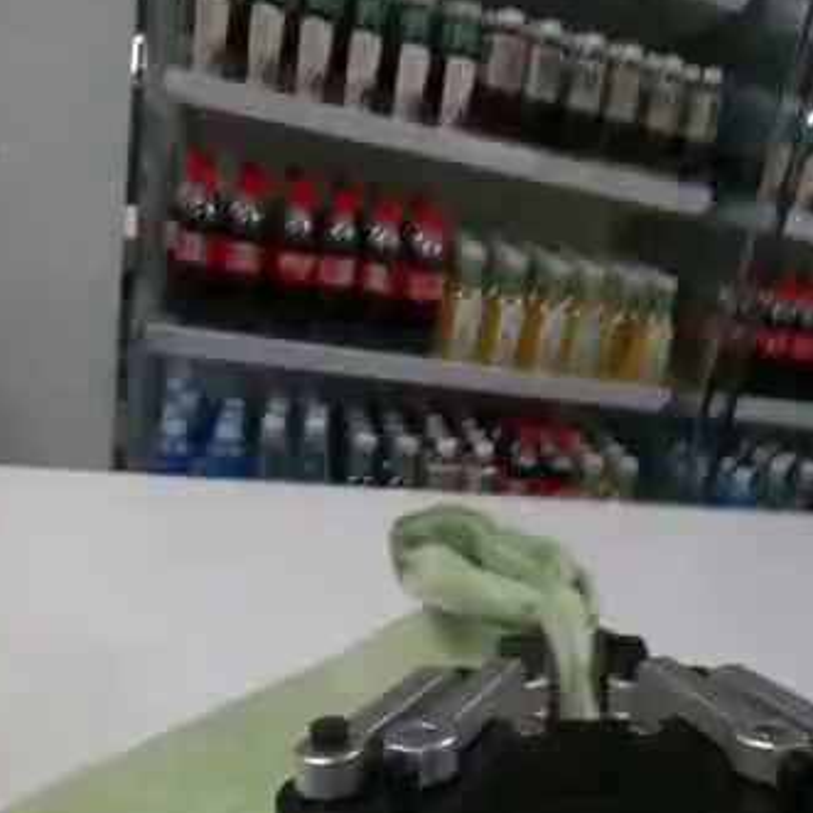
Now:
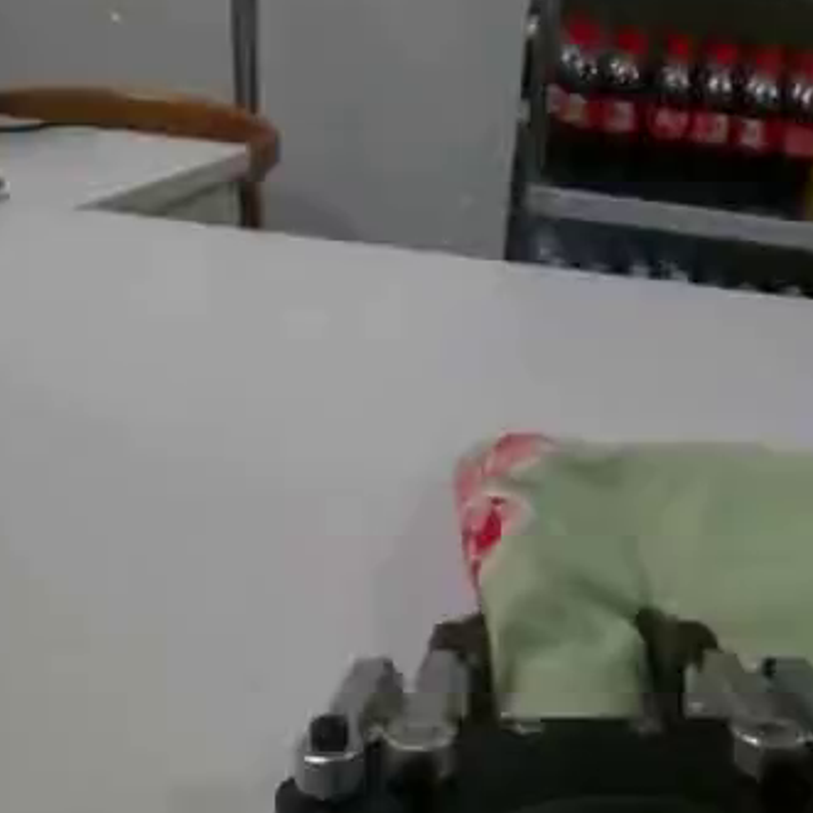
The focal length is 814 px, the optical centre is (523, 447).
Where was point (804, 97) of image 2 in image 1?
[424, 246]
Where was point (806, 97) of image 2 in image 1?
[426, 246]
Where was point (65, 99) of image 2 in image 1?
out of view
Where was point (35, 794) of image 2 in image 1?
out of view
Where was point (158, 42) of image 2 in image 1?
out of view
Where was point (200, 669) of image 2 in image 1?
out of view
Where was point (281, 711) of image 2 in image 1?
out of view
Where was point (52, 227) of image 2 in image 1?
out of view
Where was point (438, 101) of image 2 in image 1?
[54, 217]
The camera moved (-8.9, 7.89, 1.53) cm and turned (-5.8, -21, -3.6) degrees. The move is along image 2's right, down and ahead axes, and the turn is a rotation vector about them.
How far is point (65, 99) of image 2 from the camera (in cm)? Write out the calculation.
In image 1: out of view, so can't triangulate
Depth by eye ≈ 146.5 cm
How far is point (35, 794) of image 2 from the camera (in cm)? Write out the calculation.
In image 1: out of view, so can't triangulate
Depth by eye ≈ 16.8 cm
